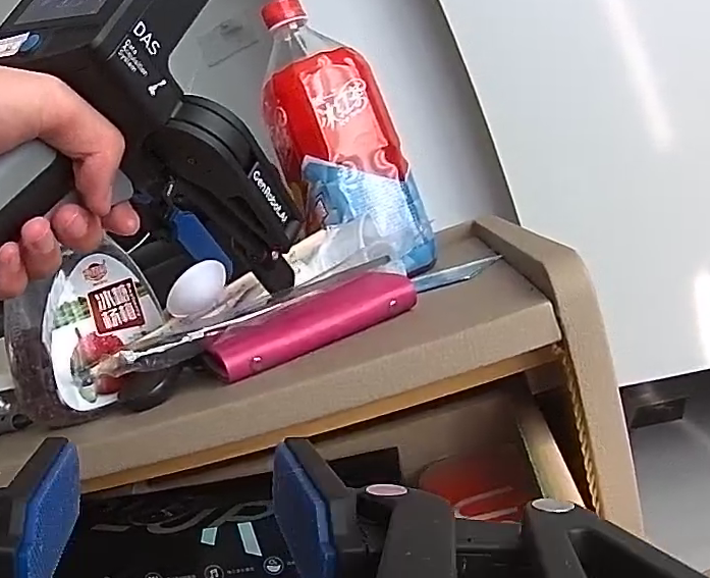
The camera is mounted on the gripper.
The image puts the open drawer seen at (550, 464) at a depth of 0.279 meters.
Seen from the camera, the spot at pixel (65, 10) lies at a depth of 0.276 meters.
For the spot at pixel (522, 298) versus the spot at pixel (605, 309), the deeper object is the spot at pixel (605, 309).
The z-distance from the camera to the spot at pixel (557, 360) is 0.317 meters.
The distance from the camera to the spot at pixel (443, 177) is 1.224 meters.
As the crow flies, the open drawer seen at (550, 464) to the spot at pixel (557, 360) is 0.053 meters.
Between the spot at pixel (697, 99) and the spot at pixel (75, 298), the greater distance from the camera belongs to the spot at pixel (697, 99).
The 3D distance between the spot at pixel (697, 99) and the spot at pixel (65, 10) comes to 0.858 meters.
